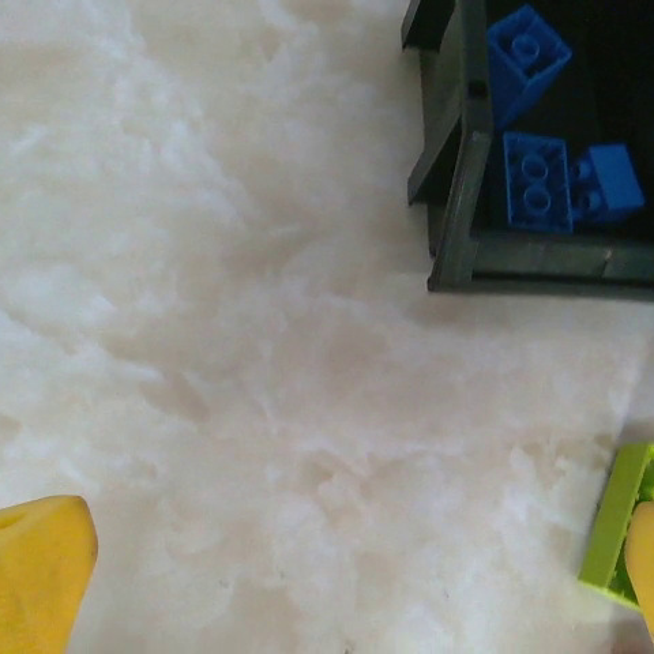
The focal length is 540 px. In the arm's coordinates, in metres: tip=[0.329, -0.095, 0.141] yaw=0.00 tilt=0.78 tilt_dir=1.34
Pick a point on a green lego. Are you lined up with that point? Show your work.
Green lego: pixel (647, 473)
Spot straight below the gripper: (288, 510)
Error right in the image ~ 0.150 m
Error up in the image ~ 0.015 m
Image right, in the arm's axes = (cos(yaw), sin(yaw)) = (cos(0.00), sin(0.00)) = (1.000, 0.000)
Image up, in the arm's axes = (-sin(yaw), cos(yaw)) = (0.000, 1.000)
Move = error right * image right + error up * image up = 0.150 * (1.000, 0.000) + 0.015 * (0.000, 1.000) = (0.150, 0.015) m
Target = tip + move = (0.329, -0.095) + (0.150, 0.015) = (0.479, -0.080) m
Distance to move = sqrt(0.150**2 + 0.015**2) = 0.151 m
Lined up (within 0.02 m)? 0.151 >= 0.02, so no
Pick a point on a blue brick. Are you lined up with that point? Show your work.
Blue brick: pixel (605, 190)
Spot straight below the gripper: (288, 510)
Error right in the image ~ 0.132 m
Error up in the image ~ 0.137 m
Image right, in the arm's axes = (cos(yaw), sin(yaw)) = (cos(0.00), sin(0.00)) = (1.000, 0.000)
Image up, in the arm's axes = (-sin(yaw), cos(yaw)) = (0.000, 1.000)
Move = error right * image right + error up * image up = 0.132 * (1.000, 0.000) + 0.137 * (0.000, 1.000) = (0.132, 0.137) m
Target = tip + move = (0.329, -0.095) + (0.132, 0.137) = (0.461, 0.042) m
Distance to move = sqrt(0.132**2 + 0.137**2) = 0.190 m
Lined up (within 0.02 m)? 0.190 >= 0.02, so no
